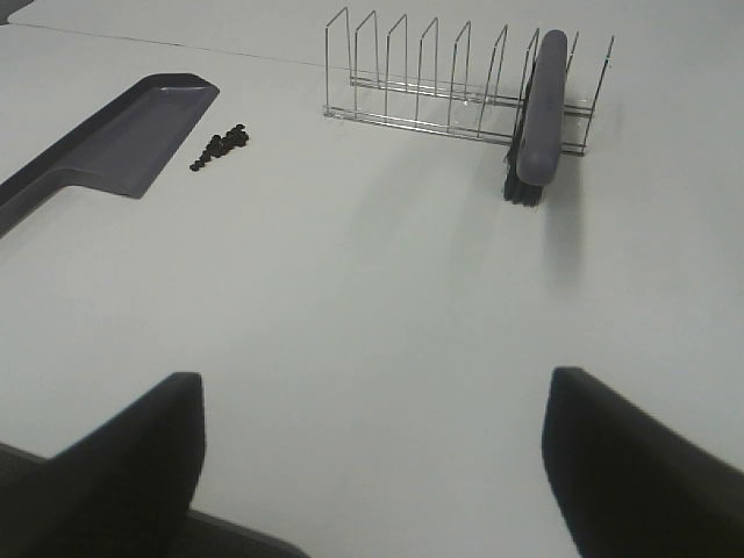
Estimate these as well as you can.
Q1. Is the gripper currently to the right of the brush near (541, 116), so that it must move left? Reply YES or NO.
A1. NO

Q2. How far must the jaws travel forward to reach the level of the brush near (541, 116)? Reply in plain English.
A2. Ignoring sideways offset, the brush near (541, 116) is ahead of the fingertips along the tool axis by 13.3 in.

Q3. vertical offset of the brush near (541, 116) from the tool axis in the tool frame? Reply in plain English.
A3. Measured in the wrist cam image, the brush near (541, 116)'s vertical distance from the end effector's aim line is 0.6 in up.

